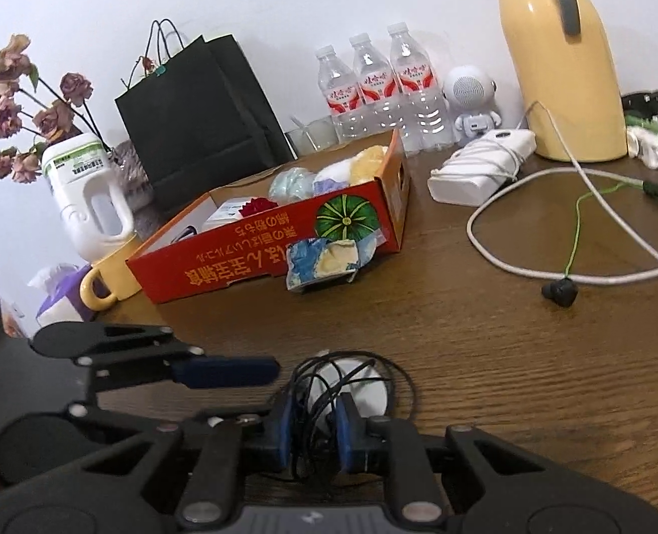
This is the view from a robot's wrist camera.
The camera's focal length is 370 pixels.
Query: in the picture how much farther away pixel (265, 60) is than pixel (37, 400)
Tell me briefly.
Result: by 48.4 cm
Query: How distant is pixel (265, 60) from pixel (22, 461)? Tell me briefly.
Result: About 68.2 cm apart.
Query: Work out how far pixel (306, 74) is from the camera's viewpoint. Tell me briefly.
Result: 60.5 cm, roughly.
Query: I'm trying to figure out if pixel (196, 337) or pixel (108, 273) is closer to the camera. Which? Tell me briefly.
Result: Pretty sure it's pixel (196, 337).
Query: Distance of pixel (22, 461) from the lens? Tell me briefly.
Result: About 8.9 cm from the camera.
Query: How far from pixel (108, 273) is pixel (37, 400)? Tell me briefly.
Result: roughly 44.9 cm
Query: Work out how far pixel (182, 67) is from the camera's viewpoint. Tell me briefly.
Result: 53.4 cm or so.
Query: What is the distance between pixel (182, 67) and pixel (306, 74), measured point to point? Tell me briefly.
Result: roughly 21.5 cm
